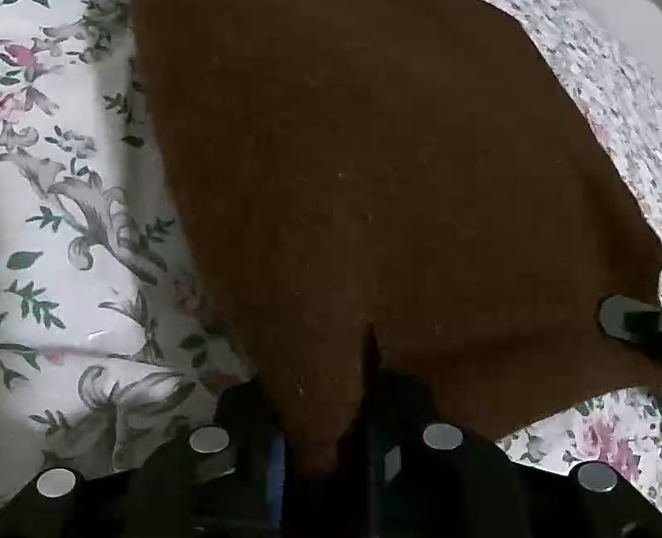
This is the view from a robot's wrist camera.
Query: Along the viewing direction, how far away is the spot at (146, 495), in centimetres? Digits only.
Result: 6.5
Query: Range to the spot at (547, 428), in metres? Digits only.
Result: 0.172
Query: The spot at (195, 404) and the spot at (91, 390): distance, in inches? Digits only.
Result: 1.0
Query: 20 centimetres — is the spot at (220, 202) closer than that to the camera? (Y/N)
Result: Y.
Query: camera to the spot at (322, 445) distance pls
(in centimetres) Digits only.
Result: 9.0
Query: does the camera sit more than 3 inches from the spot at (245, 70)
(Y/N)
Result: Y.
